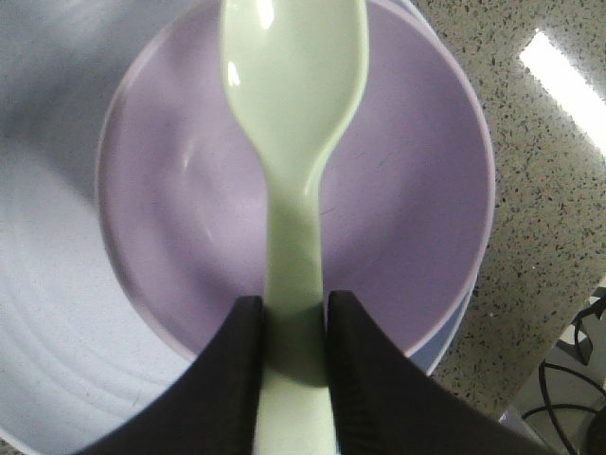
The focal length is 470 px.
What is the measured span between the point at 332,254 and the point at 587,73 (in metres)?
0.155

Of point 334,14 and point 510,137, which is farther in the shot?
point 510,137

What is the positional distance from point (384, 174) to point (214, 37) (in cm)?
8.9

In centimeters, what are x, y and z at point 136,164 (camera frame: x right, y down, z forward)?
(-4.8, -1.3, 14.6)

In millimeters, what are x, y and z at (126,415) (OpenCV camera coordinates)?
(-62, 78, 177)

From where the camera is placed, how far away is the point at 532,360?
0.232 m

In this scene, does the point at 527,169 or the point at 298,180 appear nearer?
the point at 298,180

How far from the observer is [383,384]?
77 millimetres

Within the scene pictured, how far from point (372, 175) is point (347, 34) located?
0.285 ft

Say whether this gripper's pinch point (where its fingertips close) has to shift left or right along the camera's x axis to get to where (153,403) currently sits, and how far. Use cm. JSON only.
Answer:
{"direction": "left", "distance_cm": 2.1}

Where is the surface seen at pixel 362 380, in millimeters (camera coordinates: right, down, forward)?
(12, 30, 81)

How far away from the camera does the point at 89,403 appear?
0.173m

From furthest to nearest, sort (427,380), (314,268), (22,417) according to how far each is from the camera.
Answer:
(22,417)
(314,268)
(427,380)

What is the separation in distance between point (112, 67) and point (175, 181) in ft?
0.156

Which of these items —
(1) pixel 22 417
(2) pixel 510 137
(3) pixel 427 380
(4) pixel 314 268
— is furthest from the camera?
(2) pixel 510 137

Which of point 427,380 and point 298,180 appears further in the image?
point 298,180

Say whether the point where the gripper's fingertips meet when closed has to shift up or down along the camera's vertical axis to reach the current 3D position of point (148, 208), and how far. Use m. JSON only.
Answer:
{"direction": "up", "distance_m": 0.030}

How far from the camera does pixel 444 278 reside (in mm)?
162

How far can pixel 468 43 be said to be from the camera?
0.697 ft

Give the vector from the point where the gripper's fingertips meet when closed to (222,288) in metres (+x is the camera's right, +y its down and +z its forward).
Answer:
(-0.026, 0.001, 0.056)

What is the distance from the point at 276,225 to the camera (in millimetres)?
113

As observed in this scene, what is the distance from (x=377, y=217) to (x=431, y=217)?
0.025m

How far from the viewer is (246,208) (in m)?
0.189

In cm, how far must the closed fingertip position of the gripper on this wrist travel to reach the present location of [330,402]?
2.1

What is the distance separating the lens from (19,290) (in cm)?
17.0

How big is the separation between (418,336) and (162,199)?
9.8 centimetres

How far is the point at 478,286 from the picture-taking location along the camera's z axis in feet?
0.730
